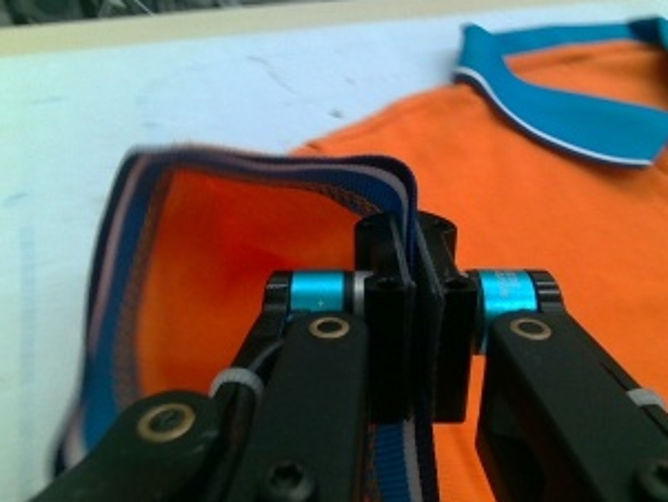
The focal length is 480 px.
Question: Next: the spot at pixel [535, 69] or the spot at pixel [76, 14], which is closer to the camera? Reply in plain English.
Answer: Of the spot at pixel [535, 69] and the spot at pixel [76, 14], the one in front from the camera's view is the spot at pixel [535, 69].

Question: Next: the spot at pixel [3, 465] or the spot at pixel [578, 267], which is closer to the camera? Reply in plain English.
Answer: Of the spot at pixel [3, 465] and the spot at pixel [578, 267], the one in front from the camera's view is the spot at pixel [3, 465].

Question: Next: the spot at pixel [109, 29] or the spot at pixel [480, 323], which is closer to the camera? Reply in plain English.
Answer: Of the spot at pixel [109, 29] and the spot at pixel [480, 323], the one in front from the camera's view is the spot at pixel [480, 323].

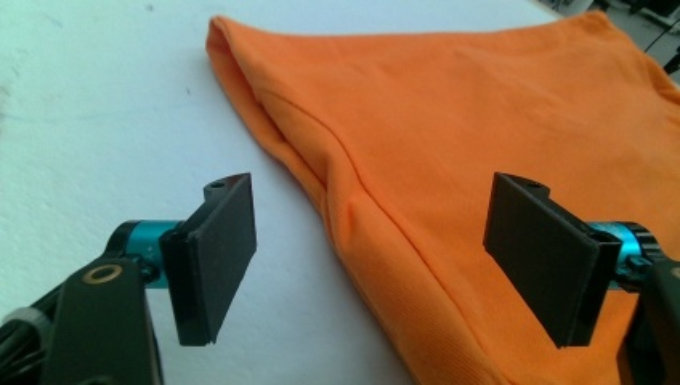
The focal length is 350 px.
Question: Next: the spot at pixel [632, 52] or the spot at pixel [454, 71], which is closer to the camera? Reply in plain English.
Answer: Of the spot at pixel [632, 52] and the spot at pixel [454, 71], the one in front from the camera's view is the spot at pixel [454, 71].

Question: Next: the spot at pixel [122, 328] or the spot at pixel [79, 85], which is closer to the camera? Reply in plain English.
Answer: Of the spot at pixel [122, 328] and the spot at pixel [79, 85], the one in front from the camera's view is the spot at pixel [122, 328].

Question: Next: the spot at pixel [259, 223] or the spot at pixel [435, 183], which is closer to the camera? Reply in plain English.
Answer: Of the spot at pixel [259, 223] and the spot at pixel [435, 183], the one in front from the camera's view is the spot at pixel [259, 223].

